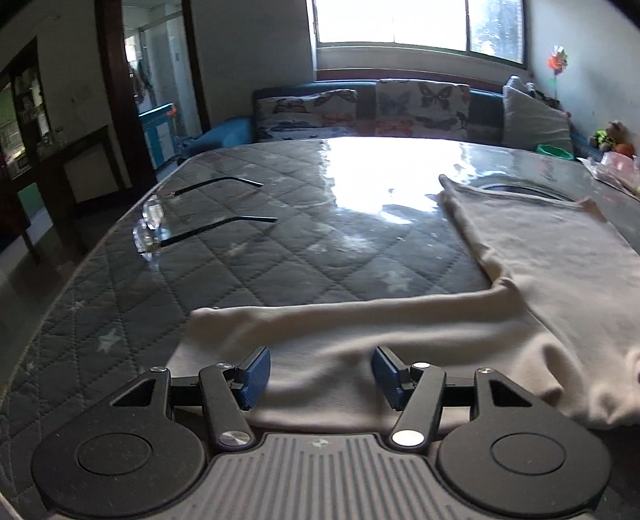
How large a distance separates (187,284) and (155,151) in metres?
3.26

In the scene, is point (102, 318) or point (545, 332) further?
point (102, 318)

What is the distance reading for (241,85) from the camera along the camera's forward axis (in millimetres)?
1621

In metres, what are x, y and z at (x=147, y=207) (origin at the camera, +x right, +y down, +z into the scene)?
(-0.213, -0.090, 0.311)

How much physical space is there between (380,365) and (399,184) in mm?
292

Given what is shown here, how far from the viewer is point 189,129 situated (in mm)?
3248

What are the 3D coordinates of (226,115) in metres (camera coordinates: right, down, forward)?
(-0.664, -1.151, 1.758)

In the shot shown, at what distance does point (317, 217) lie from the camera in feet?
1.00

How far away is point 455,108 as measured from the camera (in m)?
1.48

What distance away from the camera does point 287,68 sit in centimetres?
156.6

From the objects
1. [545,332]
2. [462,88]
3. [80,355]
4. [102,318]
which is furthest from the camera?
[462,88]

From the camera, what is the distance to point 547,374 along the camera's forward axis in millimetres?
125

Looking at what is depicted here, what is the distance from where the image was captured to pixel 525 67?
5.850 ft

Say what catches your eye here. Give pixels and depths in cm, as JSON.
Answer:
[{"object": "grey quilted table", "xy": [279, 248], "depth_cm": 26.6}]

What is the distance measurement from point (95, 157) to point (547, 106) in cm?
357.6

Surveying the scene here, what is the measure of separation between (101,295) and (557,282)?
42.5 cm

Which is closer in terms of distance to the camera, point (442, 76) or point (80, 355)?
point (80, 355)

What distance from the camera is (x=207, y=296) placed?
226 millimetres
